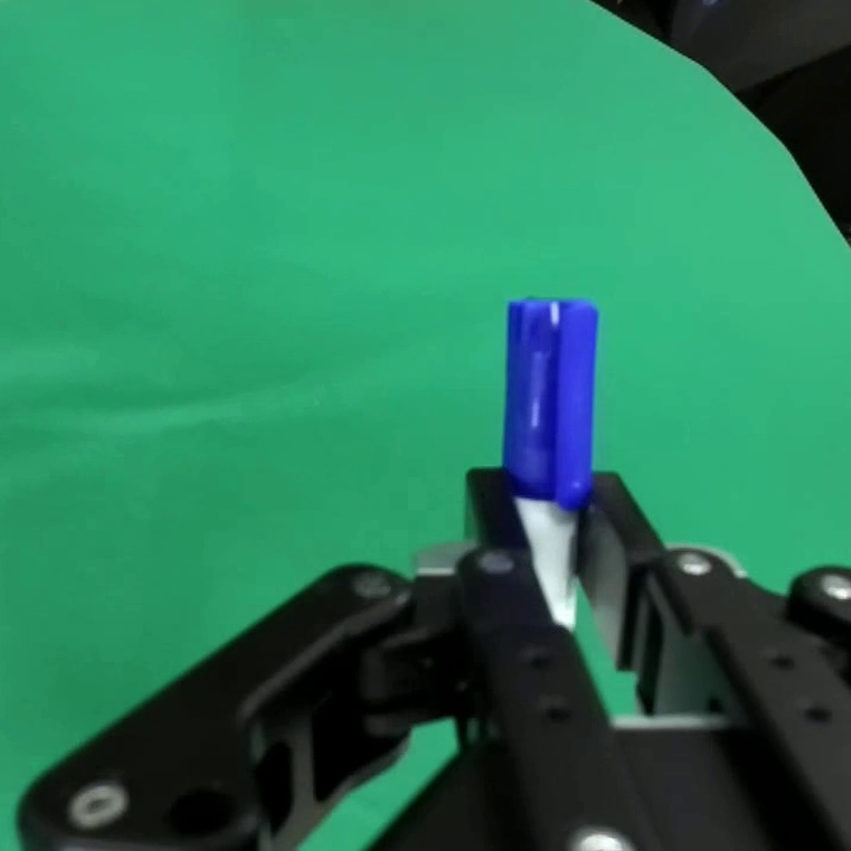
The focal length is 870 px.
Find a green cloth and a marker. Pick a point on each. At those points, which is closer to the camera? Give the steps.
Green cloth: at (82, 270), depth ~ 36.4 cm
Marker: at (554, 326), depth ~ 15.7 cm
Comparison: 15.7 < 36.4
Closer: marker
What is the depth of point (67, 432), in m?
0.330
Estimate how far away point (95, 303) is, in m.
0.360
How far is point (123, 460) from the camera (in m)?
0.335
